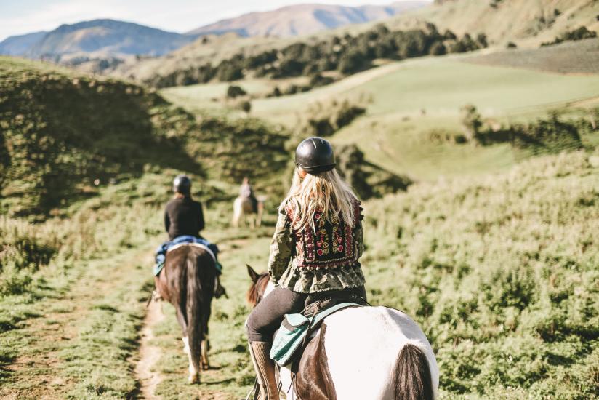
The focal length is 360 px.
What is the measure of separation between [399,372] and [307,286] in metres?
1.10

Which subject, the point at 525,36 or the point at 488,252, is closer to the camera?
the point at 488,252

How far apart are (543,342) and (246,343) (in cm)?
487

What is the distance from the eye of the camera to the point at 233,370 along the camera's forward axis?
6.00 meters

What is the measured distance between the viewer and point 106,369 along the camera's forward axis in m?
5.70

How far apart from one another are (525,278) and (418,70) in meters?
34.7

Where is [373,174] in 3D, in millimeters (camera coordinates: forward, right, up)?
(24562, 4997, 1748)

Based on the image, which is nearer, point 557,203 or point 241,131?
point 557,203

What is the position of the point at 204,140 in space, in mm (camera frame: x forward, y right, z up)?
(26109, -6829, 4265)

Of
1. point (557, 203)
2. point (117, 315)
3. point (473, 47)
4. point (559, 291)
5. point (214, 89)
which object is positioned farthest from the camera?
point (214, 89)

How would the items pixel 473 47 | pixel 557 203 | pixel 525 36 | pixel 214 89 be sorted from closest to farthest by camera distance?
1. pixel 557 203
2. pixel 525 36
3. pixel 473 47
4. pixel 214 89

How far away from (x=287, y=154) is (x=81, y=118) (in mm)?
13899

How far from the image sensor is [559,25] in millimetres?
14586

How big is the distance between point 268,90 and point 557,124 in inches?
1889

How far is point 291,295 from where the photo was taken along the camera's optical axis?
11.5 feet

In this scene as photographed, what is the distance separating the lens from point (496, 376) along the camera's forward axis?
5.00 metres

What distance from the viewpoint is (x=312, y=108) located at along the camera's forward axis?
3959 centimetres

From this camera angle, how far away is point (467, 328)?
6113 millimetres

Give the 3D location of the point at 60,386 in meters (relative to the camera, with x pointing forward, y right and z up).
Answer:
(5.11, -3.36, -2.62)

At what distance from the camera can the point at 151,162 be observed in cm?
2264

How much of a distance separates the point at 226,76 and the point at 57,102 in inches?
2015

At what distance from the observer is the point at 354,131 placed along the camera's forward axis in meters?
35.1

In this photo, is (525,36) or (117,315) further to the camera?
(525,36)
